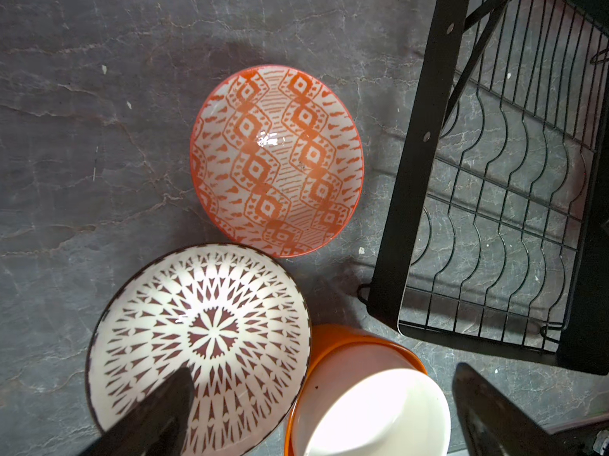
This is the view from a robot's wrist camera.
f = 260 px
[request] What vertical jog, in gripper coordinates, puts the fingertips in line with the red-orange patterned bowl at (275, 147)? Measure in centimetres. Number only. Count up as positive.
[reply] 4.8
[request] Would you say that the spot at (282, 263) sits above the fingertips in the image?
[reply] yes
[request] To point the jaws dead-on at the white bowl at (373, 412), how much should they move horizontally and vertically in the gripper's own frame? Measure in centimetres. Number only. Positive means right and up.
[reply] [3.9, -11.0]
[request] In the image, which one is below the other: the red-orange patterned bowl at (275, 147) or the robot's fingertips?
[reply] the robot's fingertips
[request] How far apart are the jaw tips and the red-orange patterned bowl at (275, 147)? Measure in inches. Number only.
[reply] 6.7
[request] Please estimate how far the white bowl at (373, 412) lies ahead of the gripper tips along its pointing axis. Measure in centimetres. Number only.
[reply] 5.4
